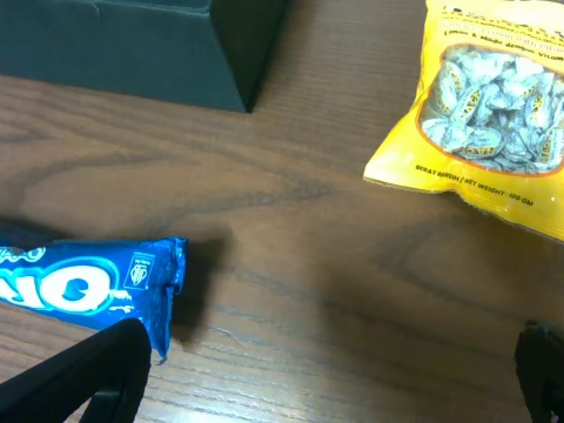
**From the camera's view, is it untrue that the Oreo packet seen at x=94, y=283 is not to the left of the yellow packet seen at x=478, y=142?**
Yes.

**From the camera's view, which side of the Oreo packet seen at x=94, y=283 should I push, left or right, to slide it away from the yellow packet seen at x=478, y=142?**
Right.

**In a Cartesian frame with y pointing up over the image, would subtracting the y of the yellow packet seen at x=478, y=142 from the y of the Oreo packet seen at x=94, y=283 give a positive or negative number?**
Negative.

**Scanning the photo from top to bottom, do you reach the Oreo packet seen at x=94, y=283 after the yellow packet seen at x=478, y=142?**
Yes.

